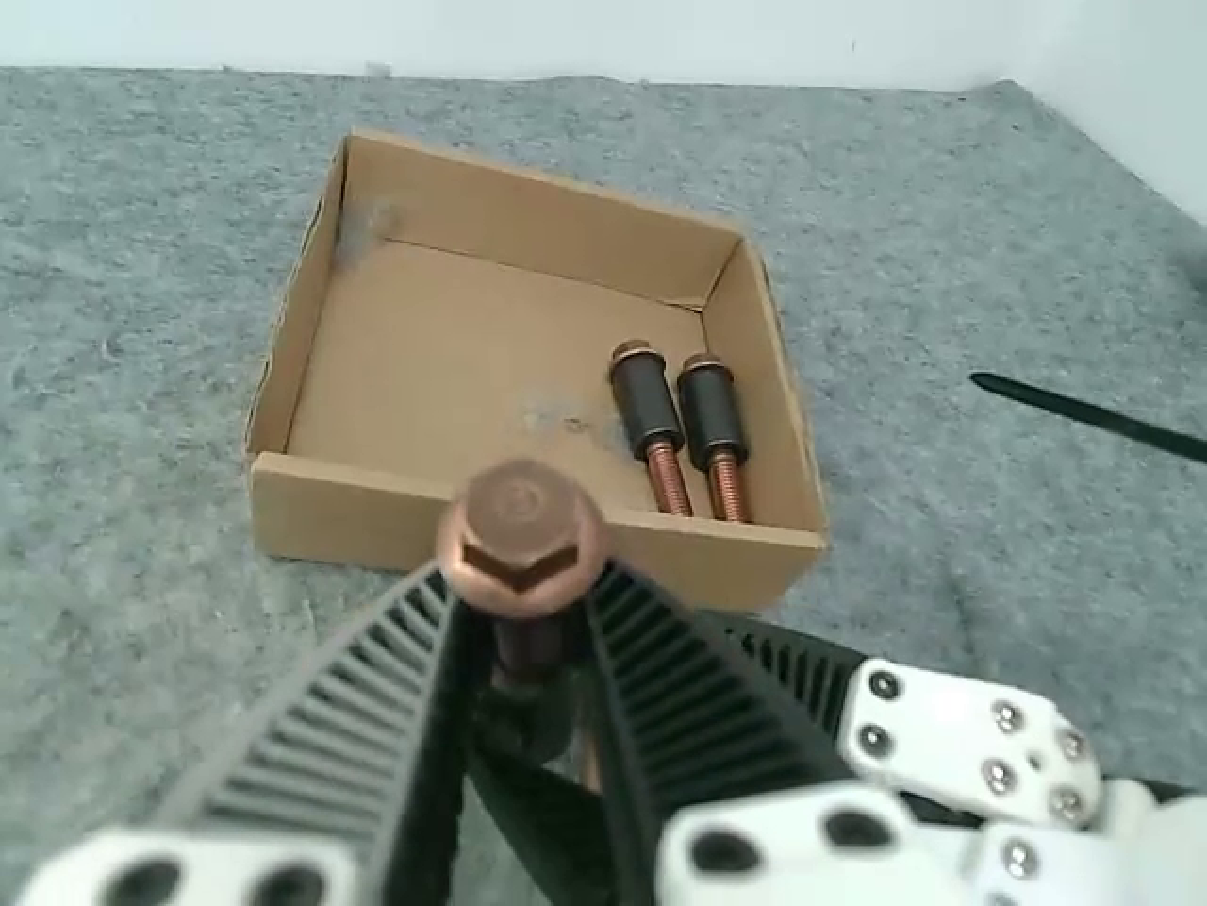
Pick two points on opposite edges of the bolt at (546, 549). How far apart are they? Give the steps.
Actual span ~ 2.1 cm
Endpoints: (468, 603), (598, 514)
Span in the image = sqrt((598 - 468)**2 + (603 - 514)**2) = 158 px
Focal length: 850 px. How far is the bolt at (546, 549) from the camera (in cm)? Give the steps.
Depth = focal length * actual span / span in the image = 850 * 2.1 / 158 = 11.3 cm
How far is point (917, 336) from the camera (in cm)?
40.9
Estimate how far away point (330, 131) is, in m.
0.386
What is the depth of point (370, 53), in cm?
42.9
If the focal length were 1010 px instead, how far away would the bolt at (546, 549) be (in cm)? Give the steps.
Depth = focal length * actual span / span in the image = 1010 * 2.1 / 158 = 13.4 cm
